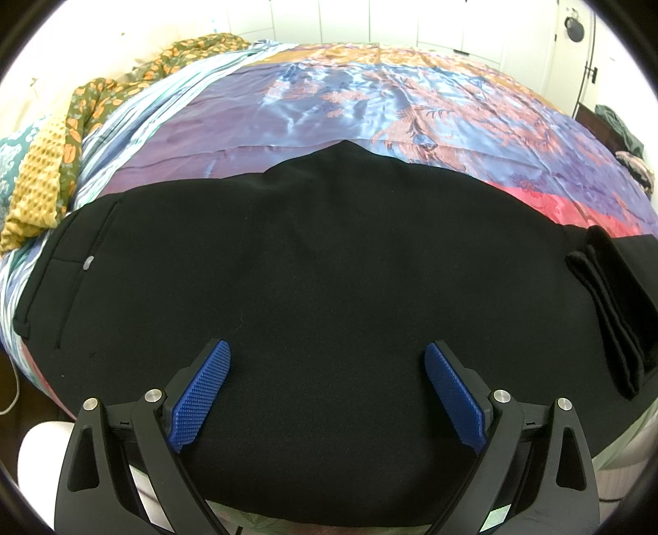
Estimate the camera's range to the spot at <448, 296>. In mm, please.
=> Around 122 mm.
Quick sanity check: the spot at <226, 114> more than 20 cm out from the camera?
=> yes
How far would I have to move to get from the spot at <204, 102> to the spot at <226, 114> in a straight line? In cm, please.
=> Around 14.3 cm.
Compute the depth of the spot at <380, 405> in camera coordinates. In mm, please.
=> Its depth is about 95 mm.
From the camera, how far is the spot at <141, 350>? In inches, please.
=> I'd estimate 4.2 in.
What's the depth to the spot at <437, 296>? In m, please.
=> Approximately 0.122 m.
